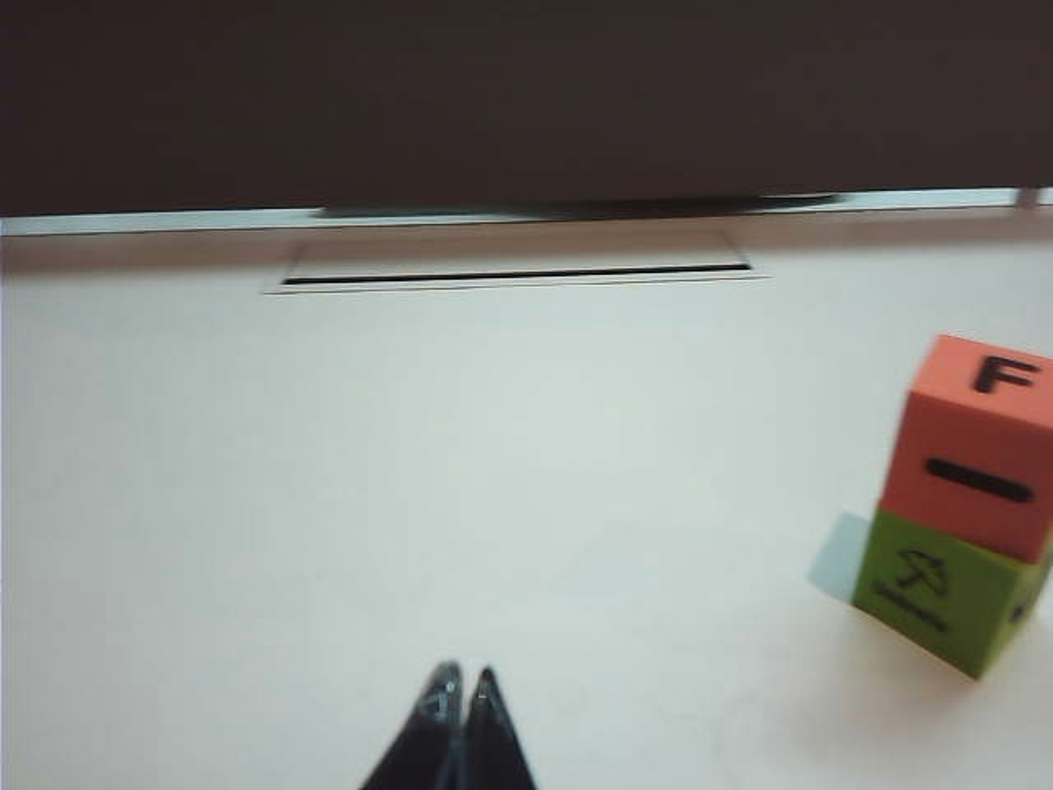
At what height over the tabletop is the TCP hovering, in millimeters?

I'd estimate 148 mm.

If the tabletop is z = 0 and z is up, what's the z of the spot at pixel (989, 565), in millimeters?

It's 49 mm up.

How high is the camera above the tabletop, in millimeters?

The camera is at 229 mm.

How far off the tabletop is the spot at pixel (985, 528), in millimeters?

It's 60 mm up.

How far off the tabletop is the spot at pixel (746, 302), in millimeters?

Its height is 0 mm.

